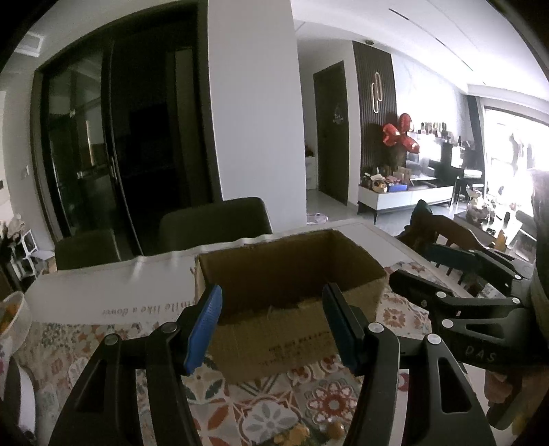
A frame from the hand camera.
- Tell me: point [234, 346] or the white table runner located at [113, 295], which is nearer the camera?
- Point [234, 346].
- How far is it from point [300, 380] over to the white table runner located at [113, 295] (inches)?
- 19.7 inches.
- What's the camera depth reading for point [378, 383] (inches)?
- 1.8 inches.
- does the open brown cardboard box located at [295, 295] exceed 6 inches in distance from the camera
Answer yes or no.
- Yes.
